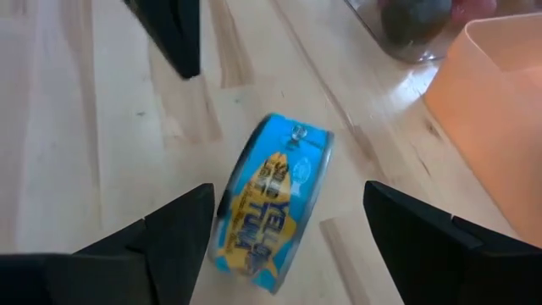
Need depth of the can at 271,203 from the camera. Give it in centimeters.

Looks like 10.3 cm.

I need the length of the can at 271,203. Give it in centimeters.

Around 6.9 cm long.

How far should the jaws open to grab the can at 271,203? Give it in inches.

1.3 in

